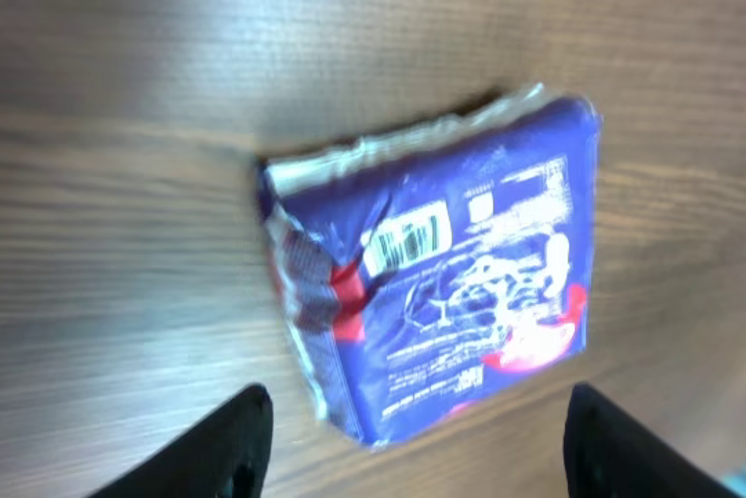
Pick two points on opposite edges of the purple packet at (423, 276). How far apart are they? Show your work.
Actual span ≈ 13.1 cm
Opposite edges: (286, 315), (592, 229)
Span in the image = √((592 - 286)² + (315 - 229)²) = 318 px
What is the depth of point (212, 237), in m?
0.175
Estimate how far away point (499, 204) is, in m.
0.160
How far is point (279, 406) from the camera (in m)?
0.223
